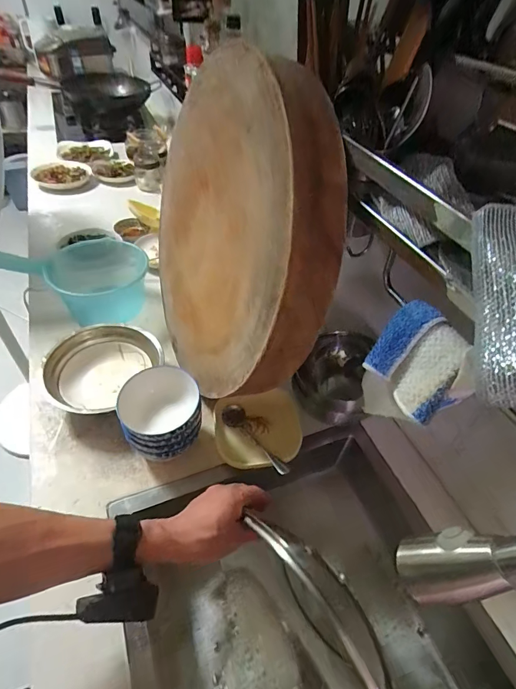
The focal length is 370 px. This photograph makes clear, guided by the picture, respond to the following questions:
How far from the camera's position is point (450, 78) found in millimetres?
429

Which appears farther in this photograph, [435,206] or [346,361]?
[346,361]

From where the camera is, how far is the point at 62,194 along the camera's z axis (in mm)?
1390

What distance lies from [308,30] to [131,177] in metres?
1.19

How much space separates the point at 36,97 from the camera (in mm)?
2070

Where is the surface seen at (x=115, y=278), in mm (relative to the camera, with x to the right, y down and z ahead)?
(-363, -167, 954)

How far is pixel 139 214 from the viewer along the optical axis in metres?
1.14

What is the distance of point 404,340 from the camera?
0.37m

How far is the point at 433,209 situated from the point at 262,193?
0.19 meters

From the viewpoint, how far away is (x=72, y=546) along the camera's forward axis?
0.35 metres

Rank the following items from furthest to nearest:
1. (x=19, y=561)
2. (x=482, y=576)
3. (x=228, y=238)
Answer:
(x=228, y=238) > (x=19, y=561) > (x=482, y=576)

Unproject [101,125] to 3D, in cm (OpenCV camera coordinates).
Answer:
(-91.8, -128.0, 218.8)

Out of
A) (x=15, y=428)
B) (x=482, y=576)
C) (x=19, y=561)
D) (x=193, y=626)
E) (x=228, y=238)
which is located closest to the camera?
(x=482, y=576)

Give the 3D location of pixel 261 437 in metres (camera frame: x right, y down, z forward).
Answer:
(0.007, 0.159, 0.643)

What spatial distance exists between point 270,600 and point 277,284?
48.9 centimetres

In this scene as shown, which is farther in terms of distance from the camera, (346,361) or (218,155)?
(346,361)

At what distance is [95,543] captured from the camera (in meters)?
0.36

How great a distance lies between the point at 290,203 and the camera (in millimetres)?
373

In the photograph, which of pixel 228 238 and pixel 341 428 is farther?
pixel 341 428

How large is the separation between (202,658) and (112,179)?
1.49 meters

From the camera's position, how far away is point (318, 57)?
1.459 ft

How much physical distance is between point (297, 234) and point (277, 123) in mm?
123

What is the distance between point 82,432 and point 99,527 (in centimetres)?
29.1
